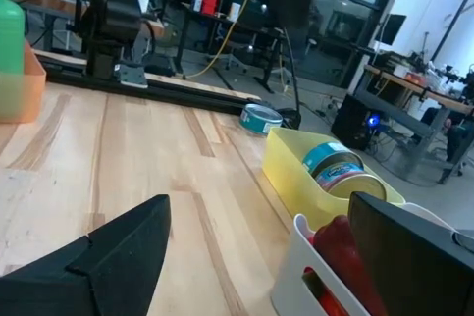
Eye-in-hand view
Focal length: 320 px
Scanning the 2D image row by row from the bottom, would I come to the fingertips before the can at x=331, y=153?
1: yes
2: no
1
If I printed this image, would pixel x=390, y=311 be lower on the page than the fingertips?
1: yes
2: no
1
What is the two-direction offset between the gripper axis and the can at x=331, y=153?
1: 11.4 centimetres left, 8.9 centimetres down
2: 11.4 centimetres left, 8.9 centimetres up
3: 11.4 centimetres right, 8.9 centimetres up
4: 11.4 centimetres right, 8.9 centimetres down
4
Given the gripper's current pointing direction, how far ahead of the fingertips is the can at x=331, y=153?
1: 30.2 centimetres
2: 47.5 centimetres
1
